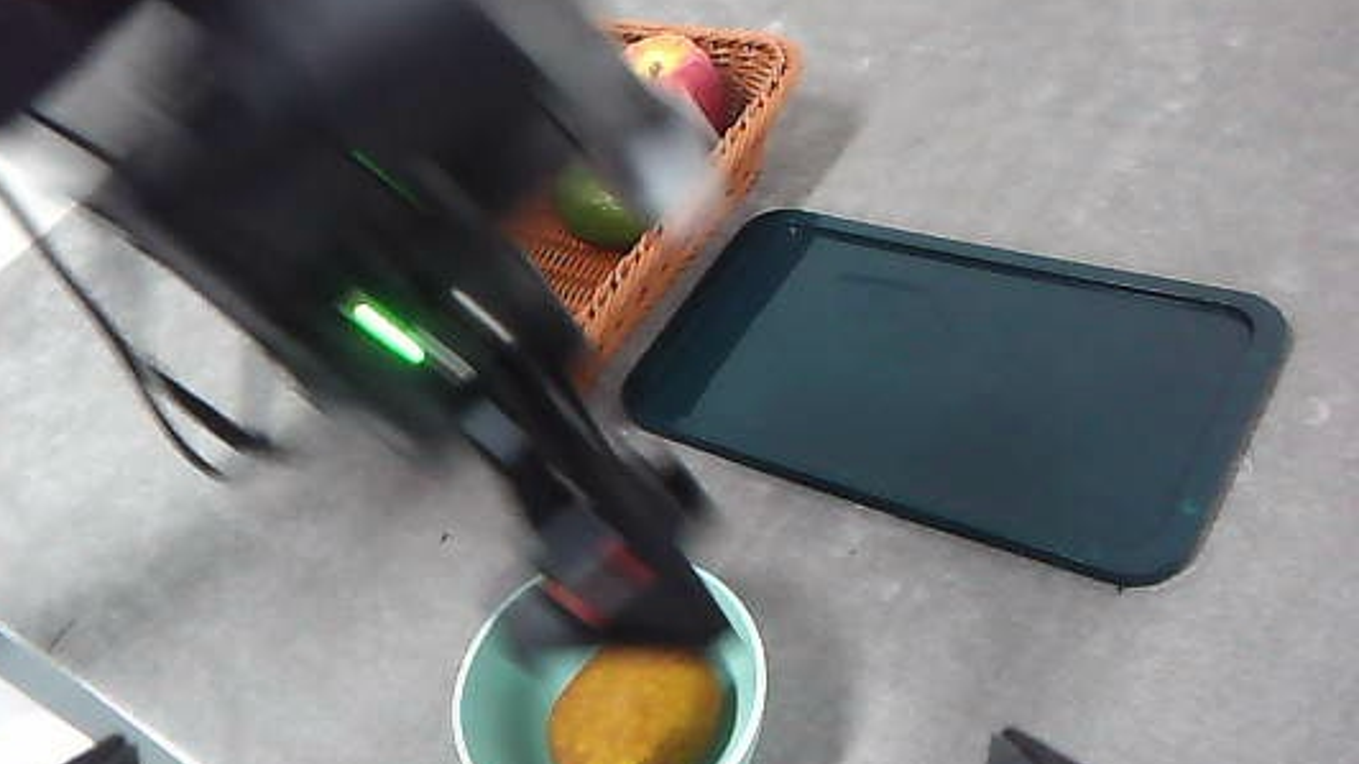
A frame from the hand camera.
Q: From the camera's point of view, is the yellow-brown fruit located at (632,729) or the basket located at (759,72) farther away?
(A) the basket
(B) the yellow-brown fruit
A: A
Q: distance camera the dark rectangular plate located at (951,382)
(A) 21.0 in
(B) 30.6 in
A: A
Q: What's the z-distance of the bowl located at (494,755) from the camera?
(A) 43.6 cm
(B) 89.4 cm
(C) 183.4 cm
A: A
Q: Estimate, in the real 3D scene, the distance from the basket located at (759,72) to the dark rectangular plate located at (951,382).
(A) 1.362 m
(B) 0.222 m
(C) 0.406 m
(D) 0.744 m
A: B
